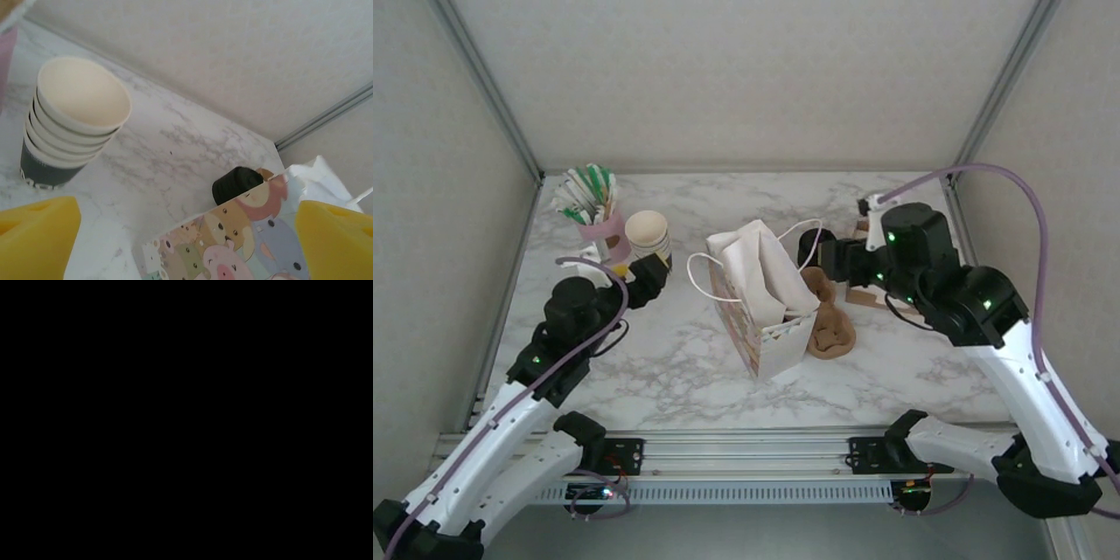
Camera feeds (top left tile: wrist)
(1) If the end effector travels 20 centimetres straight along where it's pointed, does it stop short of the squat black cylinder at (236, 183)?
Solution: Yep.
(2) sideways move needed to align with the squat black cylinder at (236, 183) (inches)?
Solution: Roughly 3.9 inches right.
